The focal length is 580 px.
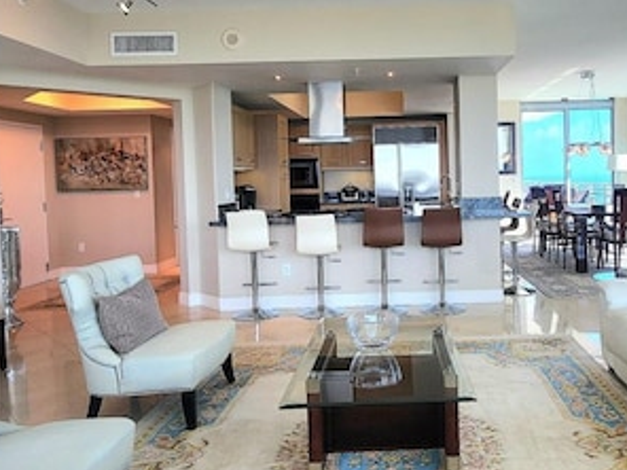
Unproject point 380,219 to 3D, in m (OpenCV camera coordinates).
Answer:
(0.69, -0.17, 5.65)

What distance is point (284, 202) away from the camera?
9037mm

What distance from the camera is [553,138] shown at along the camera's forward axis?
40.4 feet

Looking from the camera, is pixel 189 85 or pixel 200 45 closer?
pixel 200 45

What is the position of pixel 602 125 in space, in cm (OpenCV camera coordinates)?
(653, -246, 1200)

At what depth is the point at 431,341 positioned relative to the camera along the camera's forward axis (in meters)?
3.34

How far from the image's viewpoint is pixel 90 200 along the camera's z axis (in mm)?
8604

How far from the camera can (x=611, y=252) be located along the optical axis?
8.98 metres

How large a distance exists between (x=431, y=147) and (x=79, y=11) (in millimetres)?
5472

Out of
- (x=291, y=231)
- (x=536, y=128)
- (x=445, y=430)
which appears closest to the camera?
(x=445, y=430)

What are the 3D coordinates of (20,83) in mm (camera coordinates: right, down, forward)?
(-2564, -1388, 5649)

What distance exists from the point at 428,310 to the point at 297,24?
119 inches

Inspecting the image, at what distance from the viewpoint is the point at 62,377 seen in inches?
178

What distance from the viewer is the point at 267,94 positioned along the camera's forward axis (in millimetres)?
7373

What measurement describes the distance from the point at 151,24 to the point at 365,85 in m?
2.63

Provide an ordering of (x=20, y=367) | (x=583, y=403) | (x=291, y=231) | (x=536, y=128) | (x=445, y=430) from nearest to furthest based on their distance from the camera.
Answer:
(x=445, y=430)
(x=583, y=403)
(x=20, y=367)
(x=291, y=231)
(x=536, y=128)

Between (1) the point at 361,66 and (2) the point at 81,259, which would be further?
(2) the point at 81,259

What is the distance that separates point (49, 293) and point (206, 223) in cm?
239

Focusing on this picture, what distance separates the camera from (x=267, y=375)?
4.19m

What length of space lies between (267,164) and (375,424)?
6555mm

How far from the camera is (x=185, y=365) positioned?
3323 millimetres

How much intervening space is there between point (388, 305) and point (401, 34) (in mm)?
2762

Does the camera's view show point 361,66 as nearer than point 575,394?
No
